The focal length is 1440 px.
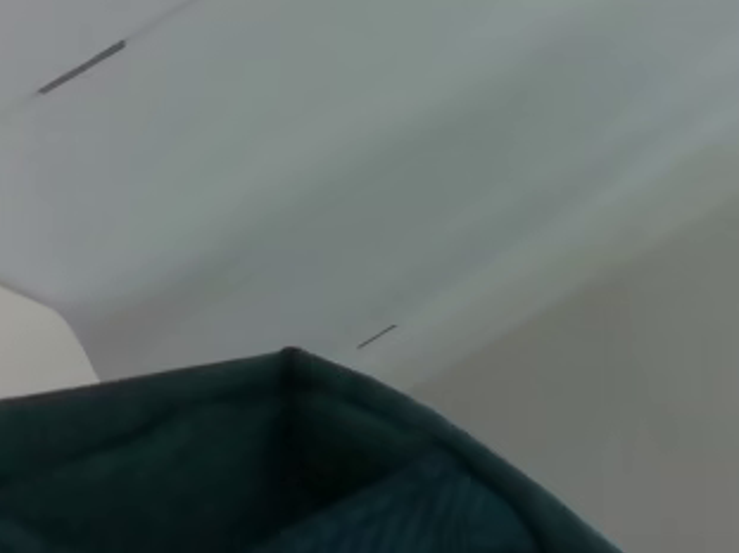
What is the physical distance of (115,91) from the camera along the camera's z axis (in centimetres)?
65.8

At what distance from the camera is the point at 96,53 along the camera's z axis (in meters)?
0.621

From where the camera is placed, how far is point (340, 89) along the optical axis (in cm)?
77.2

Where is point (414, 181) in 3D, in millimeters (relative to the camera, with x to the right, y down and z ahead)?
(30, -64, 964)

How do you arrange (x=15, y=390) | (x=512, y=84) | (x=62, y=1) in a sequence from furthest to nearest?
(x=512, y=84) → (x=15, y=390) → (x=62, y=1)

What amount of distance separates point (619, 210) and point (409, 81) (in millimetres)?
521

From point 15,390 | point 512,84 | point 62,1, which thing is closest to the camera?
point 62,1

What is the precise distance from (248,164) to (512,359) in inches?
28.42

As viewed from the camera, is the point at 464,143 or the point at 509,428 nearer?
the point at 464,143

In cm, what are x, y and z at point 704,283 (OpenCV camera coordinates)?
(33.5, 0.7, 143.8)

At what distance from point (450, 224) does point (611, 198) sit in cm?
20.9

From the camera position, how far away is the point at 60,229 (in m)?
0.768

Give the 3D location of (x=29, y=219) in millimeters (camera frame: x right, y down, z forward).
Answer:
(-171, -29, 738)

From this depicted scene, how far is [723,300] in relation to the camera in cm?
143.2

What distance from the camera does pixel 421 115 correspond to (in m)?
0.864

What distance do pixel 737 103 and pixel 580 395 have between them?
0.406 m

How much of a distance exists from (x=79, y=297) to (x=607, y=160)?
0.459 meters

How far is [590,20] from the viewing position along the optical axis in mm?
850

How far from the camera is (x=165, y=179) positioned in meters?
0.775

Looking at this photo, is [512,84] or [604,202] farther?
[604,202]

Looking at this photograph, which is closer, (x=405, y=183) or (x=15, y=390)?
(x=15, y=390)

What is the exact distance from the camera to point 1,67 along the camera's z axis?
59.5 centimetres

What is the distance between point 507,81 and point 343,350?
17.42 inches
